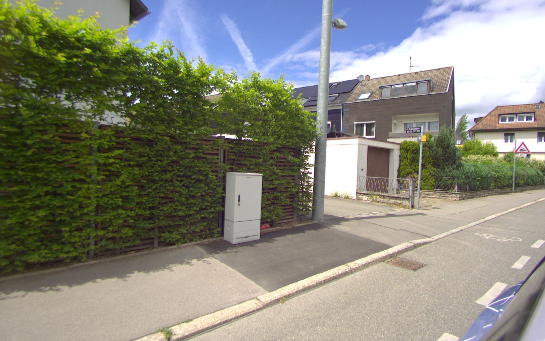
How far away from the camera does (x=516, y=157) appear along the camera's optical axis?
32.3 metres

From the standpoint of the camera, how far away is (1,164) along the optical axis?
3171 millimetres

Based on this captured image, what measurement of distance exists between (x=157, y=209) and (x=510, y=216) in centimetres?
1104

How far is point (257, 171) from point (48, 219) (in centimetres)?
352

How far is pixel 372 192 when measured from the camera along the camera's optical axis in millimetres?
11637

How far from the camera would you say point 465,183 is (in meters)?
13.9

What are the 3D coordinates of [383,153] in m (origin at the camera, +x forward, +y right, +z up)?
(14.04, 5.72, 0.69)

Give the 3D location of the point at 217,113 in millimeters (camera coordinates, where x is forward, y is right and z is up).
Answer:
(5404, -988, 991)

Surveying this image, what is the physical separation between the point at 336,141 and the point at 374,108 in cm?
1278

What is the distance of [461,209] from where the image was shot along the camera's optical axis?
1040 cm

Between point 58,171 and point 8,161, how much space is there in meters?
0.47

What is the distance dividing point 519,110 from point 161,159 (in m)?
50.0

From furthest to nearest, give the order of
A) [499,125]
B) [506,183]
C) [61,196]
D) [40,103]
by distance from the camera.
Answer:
[499,125], [506,183], [61,196], [40,103]

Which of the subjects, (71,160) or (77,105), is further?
(77,105)

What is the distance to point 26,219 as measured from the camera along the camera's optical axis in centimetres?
346

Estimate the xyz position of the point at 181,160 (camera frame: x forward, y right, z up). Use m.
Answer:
(4.55, -1.42, 0.10)

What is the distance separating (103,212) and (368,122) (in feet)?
77.4

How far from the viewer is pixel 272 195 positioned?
596 centimetres

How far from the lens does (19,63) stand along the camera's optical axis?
3.28 meters

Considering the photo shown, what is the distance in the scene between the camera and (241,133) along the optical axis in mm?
5451

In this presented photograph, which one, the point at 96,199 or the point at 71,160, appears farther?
the point at 96,199

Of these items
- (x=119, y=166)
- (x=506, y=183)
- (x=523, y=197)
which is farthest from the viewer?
(x=506, y=183)

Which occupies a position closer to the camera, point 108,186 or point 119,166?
point 108,186
